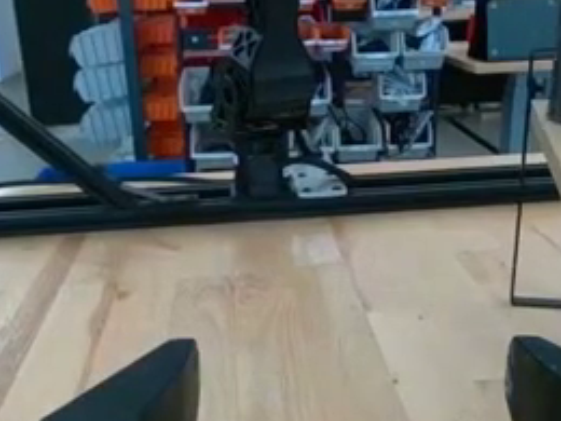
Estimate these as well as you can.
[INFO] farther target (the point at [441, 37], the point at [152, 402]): point at [441, 37]
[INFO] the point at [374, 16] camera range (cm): 212.3
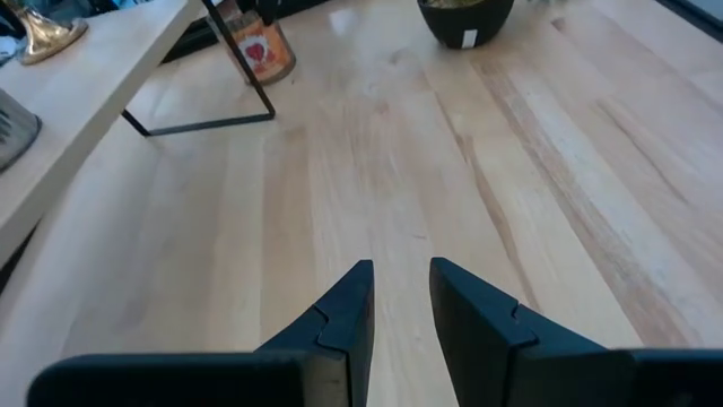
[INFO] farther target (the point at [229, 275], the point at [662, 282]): point at [229, 275]
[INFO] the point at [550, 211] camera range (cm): 25.6
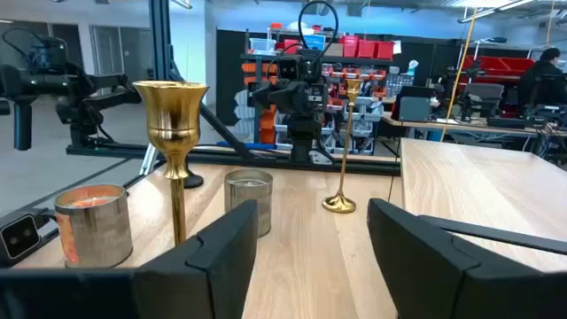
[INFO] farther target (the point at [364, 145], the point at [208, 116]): point at [364, 145]
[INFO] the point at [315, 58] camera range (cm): 60.3
